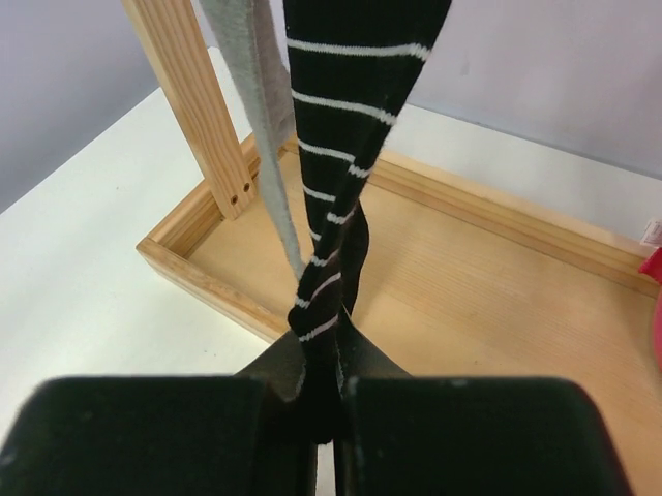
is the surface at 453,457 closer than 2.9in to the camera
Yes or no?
Yes.
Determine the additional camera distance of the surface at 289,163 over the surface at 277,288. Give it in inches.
3.8in.
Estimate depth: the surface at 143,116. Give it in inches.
23.6in.
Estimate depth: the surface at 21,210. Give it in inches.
20.1in.
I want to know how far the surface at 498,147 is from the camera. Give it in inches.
20.0in.
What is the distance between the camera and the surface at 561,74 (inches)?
17.9in.
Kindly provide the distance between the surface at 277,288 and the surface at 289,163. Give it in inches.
7.0in.
